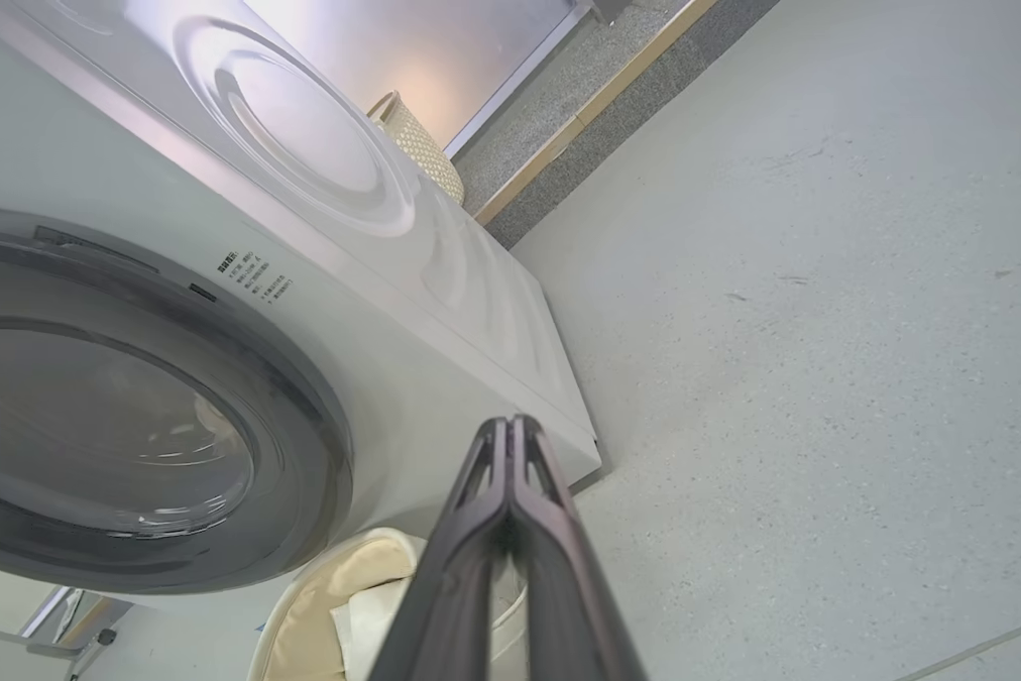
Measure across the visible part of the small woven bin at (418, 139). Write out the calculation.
Real span ≈ 25.2 cm
Opposite edges: (379, 100), (463, 184)
Span in the image = sqrt((463 - 379)^2 + (184 - 100)^2) = 119 px
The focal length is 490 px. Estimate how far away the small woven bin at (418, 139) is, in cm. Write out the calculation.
Depth = focal length * real span / span in the image = 490 * 25.2 / 119 = 103.8 cm
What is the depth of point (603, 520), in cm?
62.8
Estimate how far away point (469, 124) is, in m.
1.305
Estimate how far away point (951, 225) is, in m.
0.525
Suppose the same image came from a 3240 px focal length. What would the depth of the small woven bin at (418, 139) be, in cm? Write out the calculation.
Depth = focal length * real span / span in the image = 3240 * 25.2 / 119 = 686.1 cm
